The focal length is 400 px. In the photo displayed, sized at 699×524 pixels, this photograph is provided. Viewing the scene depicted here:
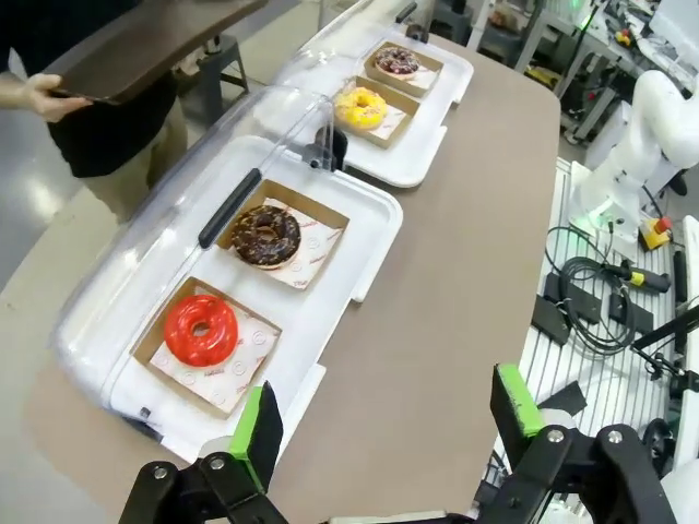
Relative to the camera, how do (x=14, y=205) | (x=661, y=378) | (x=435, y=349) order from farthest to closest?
(x=14, y=205)
(x=661, y=378)
(x=435, y=349)

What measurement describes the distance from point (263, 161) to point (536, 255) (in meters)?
0.469

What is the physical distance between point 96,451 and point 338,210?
0.479 m

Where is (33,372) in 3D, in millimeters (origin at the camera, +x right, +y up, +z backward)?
(-1231, -413, -1161)

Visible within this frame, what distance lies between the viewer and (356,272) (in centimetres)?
54.1

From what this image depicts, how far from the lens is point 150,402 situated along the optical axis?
1.375 ft

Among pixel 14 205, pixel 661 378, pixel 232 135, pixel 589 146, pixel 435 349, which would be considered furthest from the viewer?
pixel 589 146

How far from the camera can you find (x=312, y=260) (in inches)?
21.38

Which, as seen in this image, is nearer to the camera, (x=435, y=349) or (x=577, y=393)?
(x=435, y=349)

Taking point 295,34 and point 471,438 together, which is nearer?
point 471,438

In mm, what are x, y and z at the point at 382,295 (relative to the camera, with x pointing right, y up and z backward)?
(48, -38, -541)

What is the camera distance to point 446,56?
2.660 feet

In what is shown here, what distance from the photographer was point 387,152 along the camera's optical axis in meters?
0.651

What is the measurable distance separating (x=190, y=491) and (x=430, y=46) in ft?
3.145

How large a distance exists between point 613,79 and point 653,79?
1.701 m

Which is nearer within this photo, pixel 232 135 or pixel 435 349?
pixel 232 135

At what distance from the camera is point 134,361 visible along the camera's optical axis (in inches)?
17.39

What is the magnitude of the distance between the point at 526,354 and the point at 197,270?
59.1 cm

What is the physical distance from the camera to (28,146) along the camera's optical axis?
1617 mm

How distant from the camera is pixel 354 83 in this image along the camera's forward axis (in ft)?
2.321

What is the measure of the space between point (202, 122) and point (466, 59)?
129.3 cm

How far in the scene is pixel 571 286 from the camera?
0.748 metres

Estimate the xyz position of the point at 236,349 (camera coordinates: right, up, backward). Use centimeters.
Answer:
(-13.8, -10.2, -47.1)
